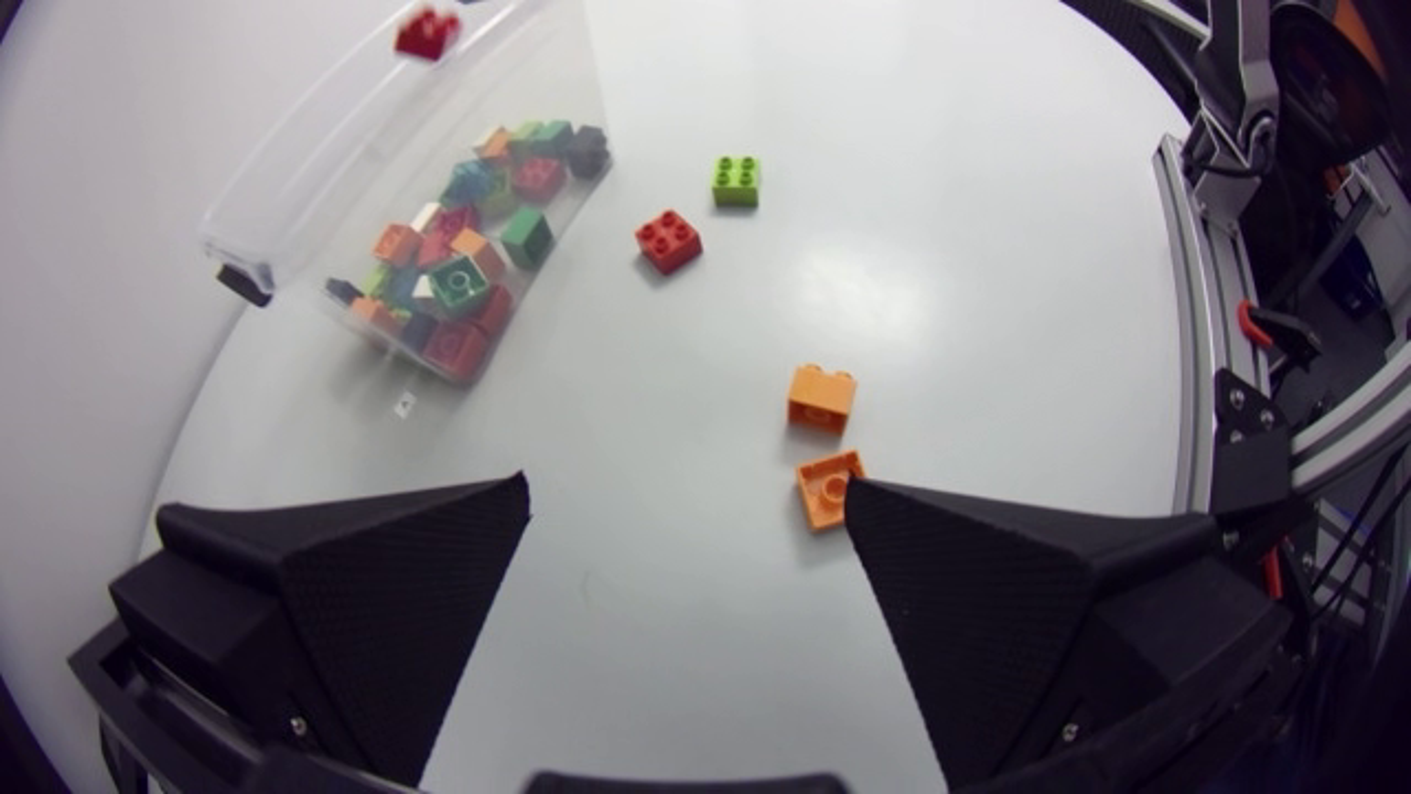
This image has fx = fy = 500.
[request] Tell me how wide the orange brick @ x=821, y=393 is. A rough figure will do.
[reply] 3 centimeters
[request] Who is nearer to the camera, the orange brick @ x=821, y=393 or the green brick @ x=525, y=239?
[reply] the orange brick
